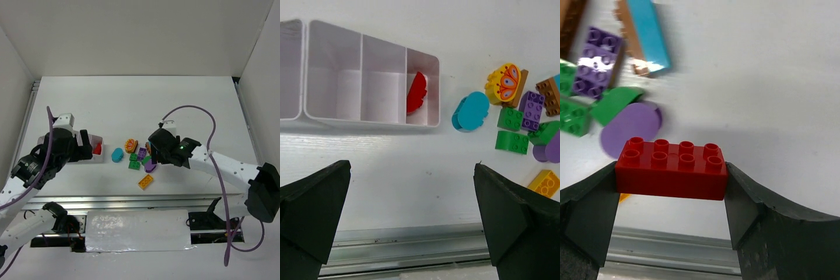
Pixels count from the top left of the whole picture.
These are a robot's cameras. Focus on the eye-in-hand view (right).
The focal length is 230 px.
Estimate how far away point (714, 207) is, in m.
0.264
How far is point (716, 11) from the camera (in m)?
0.216
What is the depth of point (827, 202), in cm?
25.6
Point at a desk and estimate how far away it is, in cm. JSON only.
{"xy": [769, 87], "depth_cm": 23.0}
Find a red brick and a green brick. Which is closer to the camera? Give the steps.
Red brick: at (671, 170), depth ≈ 12.5 cm
Green brick: at (564, 113), depth ≈ 22.5 cm
Comparison: 12.5 < 22.5
Answer: red brick
